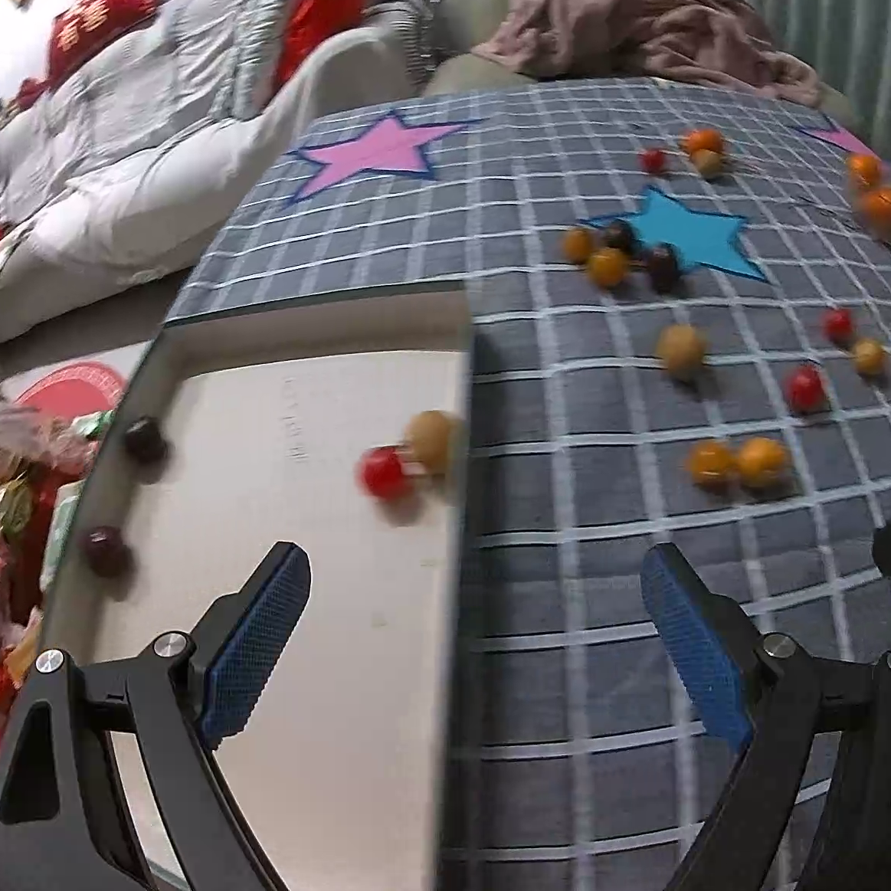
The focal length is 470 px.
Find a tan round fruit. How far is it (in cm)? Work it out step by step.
Location: (429, 432)
Edge pixels: (423, 466), (434, 410)
Size in pixels = √((434 − 423)² + (466 − 410)²) = 57 px
True size ≈ 2.3 cm
Distance from the camera = focal length × true size ÷ size in pixels = 470 × 2.3 ÷ 57 = 19.0 cm
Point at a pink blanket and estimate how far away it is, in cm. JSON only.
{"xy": [586, 21], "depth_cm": 65.6}
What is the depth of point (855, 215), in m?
0.285
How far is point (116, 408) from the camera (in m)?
0.219
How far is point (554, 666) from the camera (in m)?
0.156
